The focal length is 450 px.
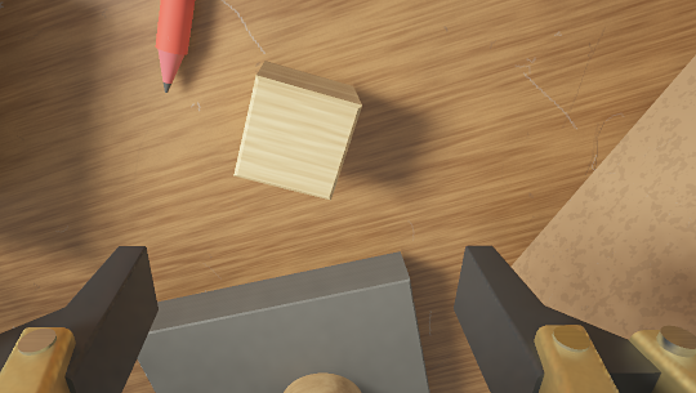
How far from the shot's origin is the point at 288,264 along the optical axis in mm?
234

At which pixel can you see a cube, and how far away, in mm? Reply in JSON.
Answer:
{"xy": [297, 130], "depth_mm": 165}

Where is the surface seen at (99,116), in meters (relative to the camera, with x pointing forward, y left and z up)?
(0.195, 0.110, 0.035)

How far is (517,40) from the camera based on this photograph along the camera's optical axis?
0.649 ft

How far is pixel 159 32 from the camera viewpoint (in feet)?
0.570

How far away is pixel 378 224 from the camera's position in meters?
0.229

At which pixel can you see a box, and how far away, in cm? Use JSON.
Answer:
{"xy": [280, 342], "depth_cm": 22.1}

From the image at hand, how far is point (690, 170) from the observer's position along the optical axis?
18.2 cm

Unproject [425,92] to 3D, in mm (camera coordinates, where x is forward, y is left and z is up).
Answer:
(203, -34, 45)

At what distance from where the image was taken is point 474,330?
0.085 metres

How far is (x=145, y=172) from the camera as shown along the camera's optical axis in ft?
0.679

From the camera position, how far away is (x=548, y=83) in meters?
0.206
